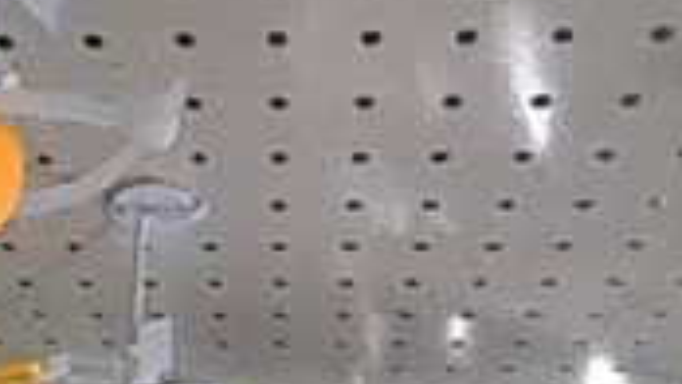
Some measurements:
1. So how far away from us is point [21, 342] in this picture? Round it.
41cm
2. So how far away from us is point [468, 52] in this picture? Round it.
27cm
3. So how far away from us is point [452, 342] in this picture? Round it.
43cm
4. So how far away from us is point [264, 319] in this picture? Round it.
40cm
